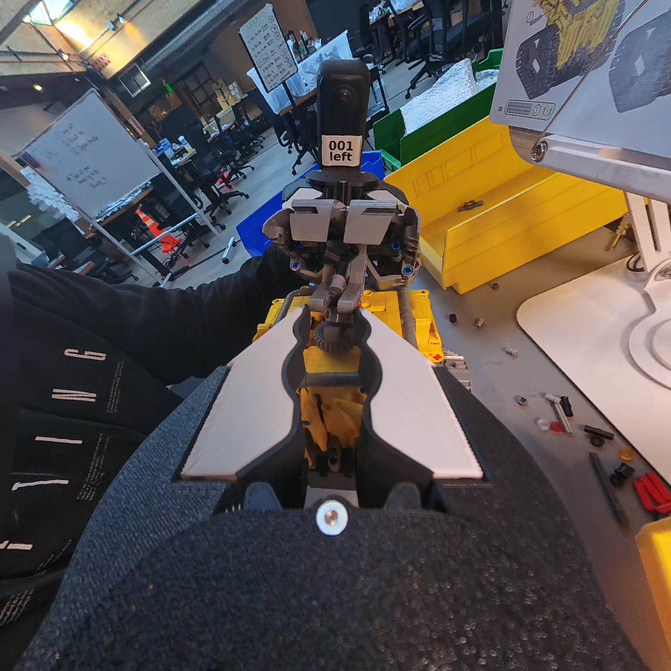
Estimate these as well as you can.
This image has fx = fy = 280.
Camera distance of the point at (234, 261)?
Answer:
~2854 mm
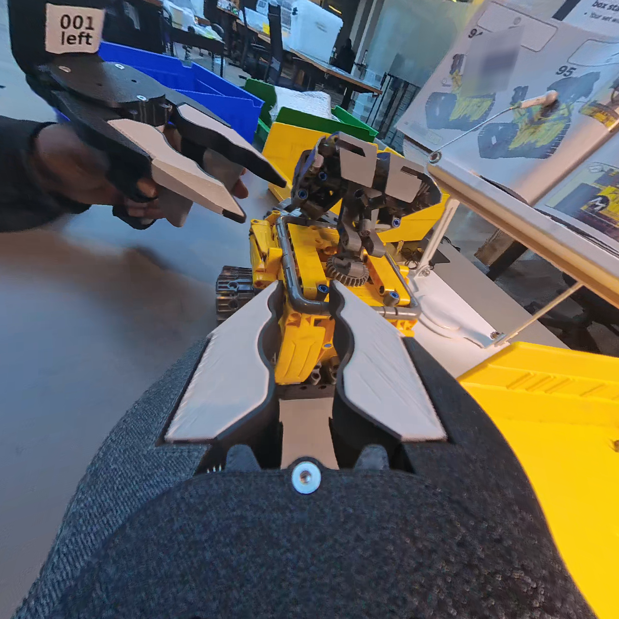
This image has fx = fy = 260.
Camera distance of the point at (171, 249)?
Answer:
~300 mm
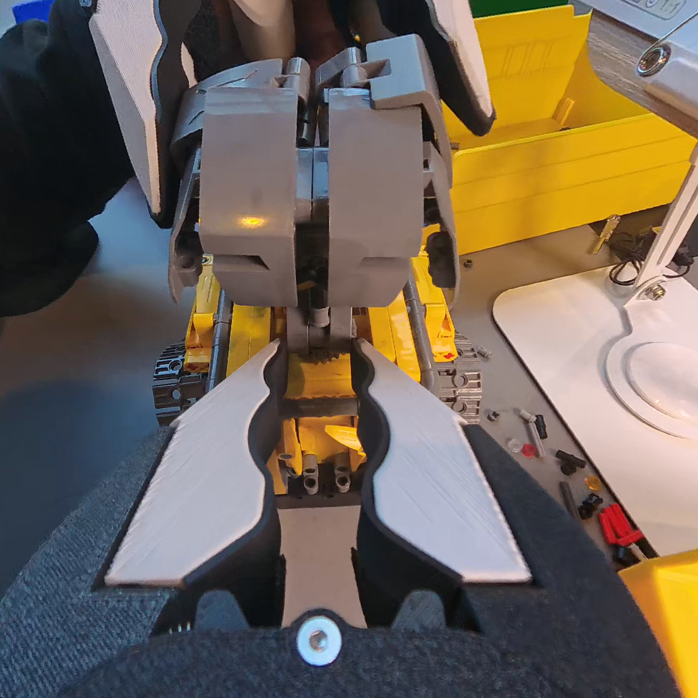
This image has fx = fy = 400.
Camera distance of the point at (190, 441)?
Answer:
~86 mm
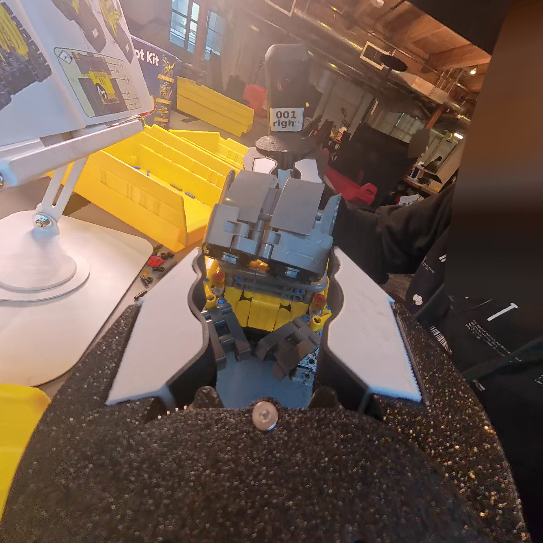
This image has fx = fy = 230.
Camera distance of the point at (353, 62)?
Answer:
~4943 mm
